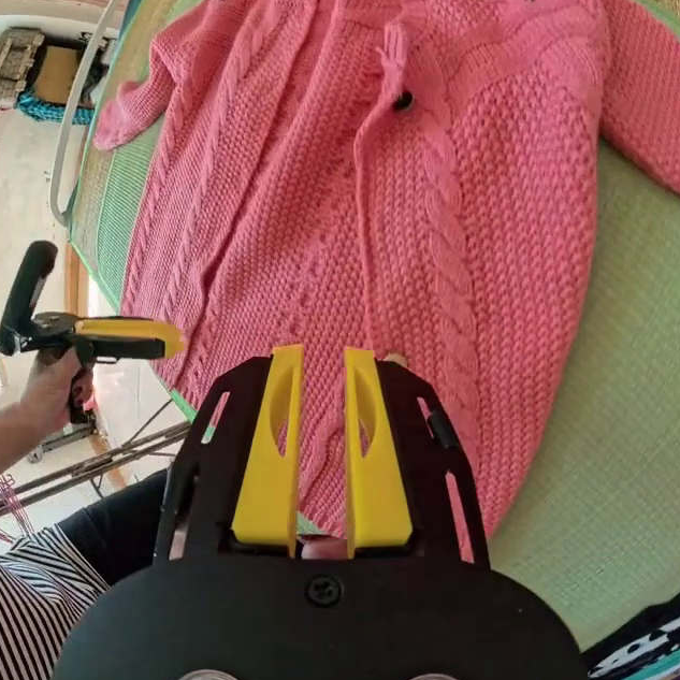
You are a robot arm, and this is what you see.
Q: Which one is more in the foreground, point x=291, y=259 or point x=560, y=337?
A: point x=560, y=337
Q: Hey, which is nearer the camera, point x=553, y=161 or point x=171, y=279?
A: point x=553, y=161
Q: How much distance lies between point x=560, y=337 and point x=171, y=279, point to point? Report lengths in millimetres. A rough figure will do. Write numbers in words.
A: four hundred fifty-eight millimetres
